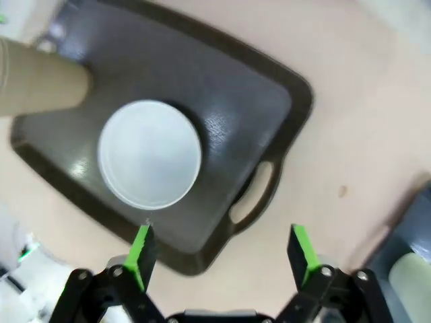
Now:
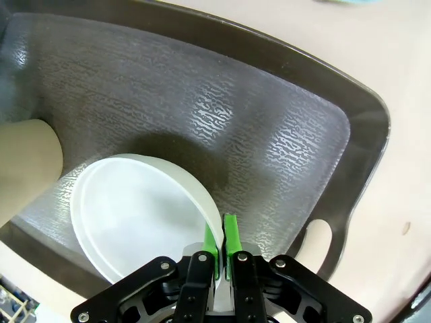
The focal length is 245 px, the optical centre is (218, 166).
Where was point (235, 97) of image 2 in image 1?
[219, 75]
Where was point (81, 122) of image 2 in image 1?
[122, 78]
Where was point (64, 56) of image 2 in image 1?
[120, 35]
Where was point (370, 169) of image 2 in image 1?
[299, 125]
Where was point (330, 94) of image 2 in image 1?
[277, 79]
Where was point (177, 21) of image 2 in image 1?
[194, 27]
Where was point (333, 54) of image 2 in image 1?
[284, 57]
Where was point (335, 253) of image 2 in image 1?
[273, 182]
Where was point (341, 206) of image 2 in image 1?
[279, 150]
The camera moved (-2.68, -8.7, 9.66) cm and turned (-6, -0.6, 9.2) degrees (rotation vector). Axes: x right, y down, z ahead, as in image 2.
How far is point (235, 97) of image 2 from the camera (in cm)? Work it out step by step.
Match in image 1: (219, 75)
Lens distortion: too large to triangulate
Estimated depth ~ 16.7 cm
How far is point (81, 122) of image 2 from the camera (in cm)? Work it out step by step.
Match in image 1: (122, 78)
Lens distortion: too large to triangulate
Estimated depth ~ 18.2 cm
